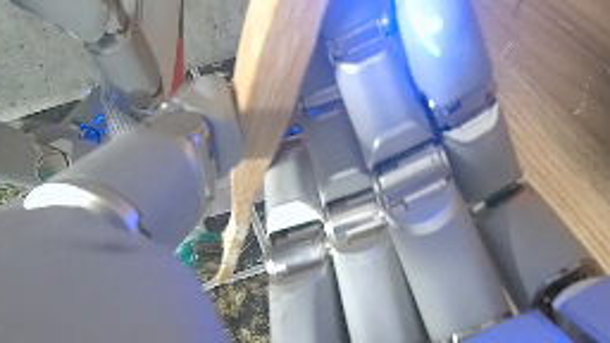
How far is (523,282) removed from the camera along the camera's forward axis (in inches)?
3.93

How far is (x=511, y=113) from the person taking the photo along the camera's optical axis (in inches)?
11.12

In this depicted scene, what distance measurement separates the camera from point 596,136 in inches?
8.76

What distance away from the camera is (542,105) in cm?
25.6

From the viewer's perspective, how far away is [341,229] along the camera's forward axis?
119 mm

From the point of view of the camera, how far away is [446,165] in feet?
0.364

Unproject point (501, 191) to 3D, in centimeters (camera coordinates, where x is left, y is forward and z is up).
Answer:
(-4.3, 11.2, -0.4)

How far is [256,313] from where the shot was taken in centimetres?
67.9

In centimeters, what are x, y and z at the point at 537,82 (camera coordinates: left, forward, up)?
(-11.6, 25.6, 4.0)

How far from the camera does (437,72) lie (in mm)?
107

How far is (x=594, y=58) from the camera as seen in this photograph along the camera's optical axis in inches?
8.50
